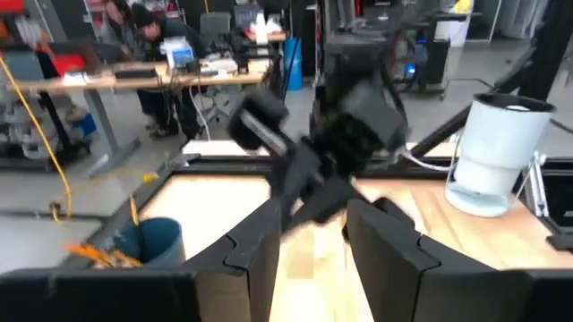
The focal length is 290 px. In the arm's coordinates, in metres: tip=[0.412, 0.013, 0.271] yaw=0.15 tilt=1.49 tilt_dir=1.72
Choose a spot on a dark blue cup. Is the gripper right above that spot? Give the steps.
Dark blue cup: at (147, 243)
Where the gripper would land: below the image
Gap right in the image ~ -0.193 m
Gap up in the image ~ 0.190 m
Image right, in the arm's axes = (cos(yaw), sin(yaw)) = (cos(0.15), sin(0.15)) = (0.989, 0.149)
Image up, in the arm's axes = (-sin(yaw), cos(yaw)) = (-0.149, 0.989)
Move = gap right * image right + gap up * image up = -0.193 * (0.989, 0.149) + 0.190 * (-0.149, 0.989) = (-0.219, 0.159) m
New position = tip + move = (0.412, 0.013) + (-0.219, 0.159) = (0.193, 0.172) m
Length of the move = sqrt((-0.219)**2 + 0.159**2) = 0.271 m
Lined up (within 0.02 m)? 0.271 >= 0.02, so no
